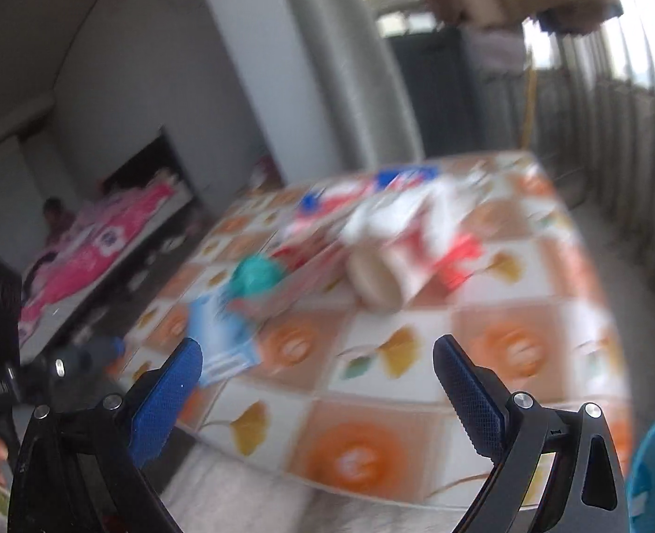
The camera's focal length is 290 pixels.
Is the separation between the surface at (x=247, y=110) and the camera under 400 cm?
A. No B. Yes
B
Quick one: the surface at (x=102, y=230) nearer the lens than the surface at (x=442, y=122)?
A. No B. Yes
A
When you look at this photo, can you tell me which of the two, the surface at (x=244, y=330) or the surface at (x=338, y=458), is positioned farther away from the camera that took it?
A. the surface at (x=338, y=458) B. the surface at (x=244, y=330)
B
the depth at the surface at (x=257, y=325)?
A. 31.2 cm B. 20.5 cm
A
For the log: distance between the surface at (x=97, y=310) and the surface at (x=442, y=122)?
A. 504.7 cm B. 239.5 cm C. 113.6 cm D. 53.9 cm
B
